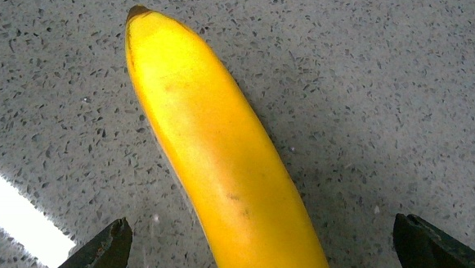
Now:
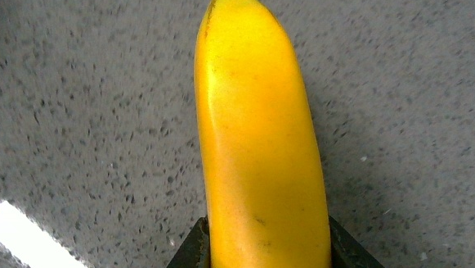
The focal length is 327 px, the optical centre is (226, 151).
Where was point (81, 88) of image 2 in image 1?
[58, 22]
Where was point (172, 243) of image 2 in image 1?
[139, 177]
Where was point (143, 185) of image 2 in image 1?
[115, 121]
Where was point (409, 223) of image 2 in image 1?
[366, 178]
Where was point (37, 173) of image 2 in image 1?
[9, 100]
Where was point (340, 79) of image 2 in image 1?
[315, 38]
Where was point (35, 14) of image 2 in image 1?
out of view
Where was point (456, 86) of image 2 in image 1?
[425, 55]
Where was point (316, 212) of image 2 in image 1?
moved
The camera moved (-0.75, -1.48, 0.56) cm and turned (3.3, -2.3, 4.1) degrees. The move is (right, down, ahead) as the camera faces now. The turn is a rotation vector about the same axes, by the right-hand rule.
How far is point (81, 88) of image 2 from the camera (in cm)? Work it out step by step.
Same point in image 1: (58, 22)
Lens distortion: small
Corrected for the turn = (58, 22) rotated by (-3.3, 2.3, -4.1) degrees = (70, 57)
Disparity in y = 57 − 88 = -31 px
Pixels from centre = 57 − 151 = -94 px
Depth = (focal length × move down − pixels from centre × move ahead) / disparity = (327 × (-1.48) − (-94) × 0.56) / (-31) = (-483.96 − (-52.64)) / (-31) = -431.32 / (-31) = 13.9 cm
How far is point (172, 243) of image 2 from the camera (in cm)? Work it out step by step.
Same point in image 1: (139, 177)
Lens distortion: small
Corrected for the turn = (139, 177) rotated by (-3.3, 2.3, -4.1) degrees = (155, 201)
Disparity in y = 201 − 243 = -42 px
Pixels from centre = 201 − 151 = 50 px
Depth = (focal length × move down − pixels from centre × move ahead) / disparity = (327 × (-1.48) − 50 × 0.56) / (-42) = (-483.96 − 28) / (-42) = -511.96 / (-42) = 12.2 cm
